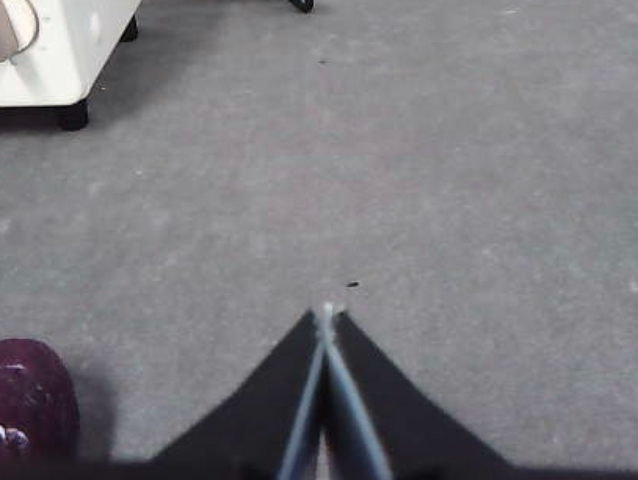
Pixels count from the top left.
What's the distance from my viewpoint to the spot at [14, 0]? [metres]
0.360 metres

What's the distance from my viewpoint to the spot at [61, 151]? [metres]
0.413 metres

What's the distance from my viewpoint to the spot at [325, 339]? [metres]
0.115 metres

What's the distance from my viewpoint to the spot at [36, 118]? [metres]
0.445 metres

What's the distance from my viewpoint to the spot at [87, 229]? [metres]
0.353 metres

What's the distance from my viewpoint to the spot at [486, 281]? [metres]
0.317 metres

